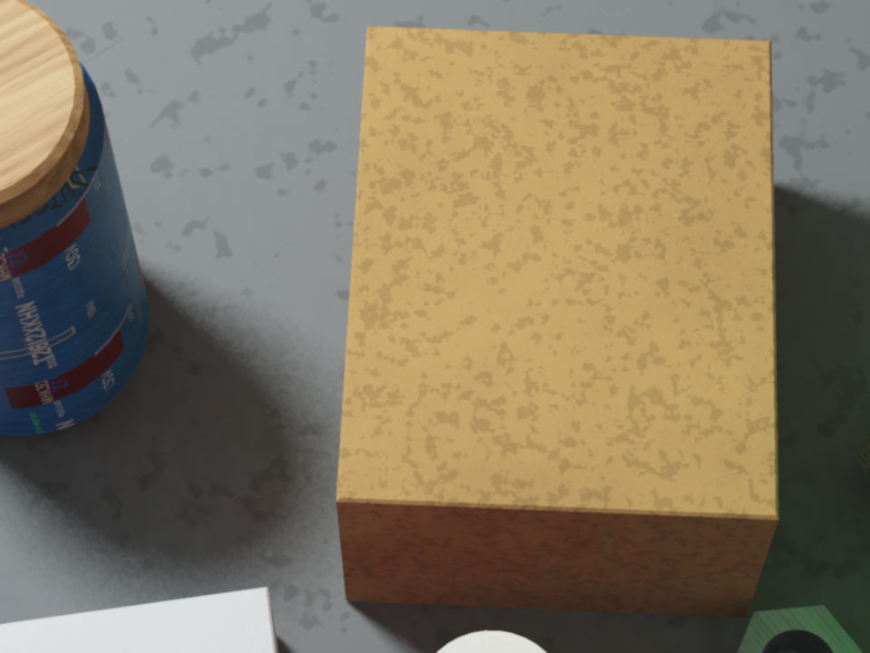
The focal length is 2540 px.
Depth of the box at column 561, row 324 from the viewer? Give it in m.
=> 0.643m
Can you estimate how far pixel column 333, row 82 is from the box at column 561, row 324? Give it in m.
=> 0.152m
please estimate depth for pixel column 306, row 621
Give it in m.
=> 0.688m
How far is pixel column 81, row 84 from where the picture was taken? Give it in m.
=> 0.607m
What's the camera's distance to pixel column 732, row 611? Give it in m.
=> 0.683m
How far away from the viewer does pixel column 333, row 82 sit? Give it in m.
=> 0.760m
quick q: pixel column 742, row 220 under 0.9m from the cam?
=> Yes
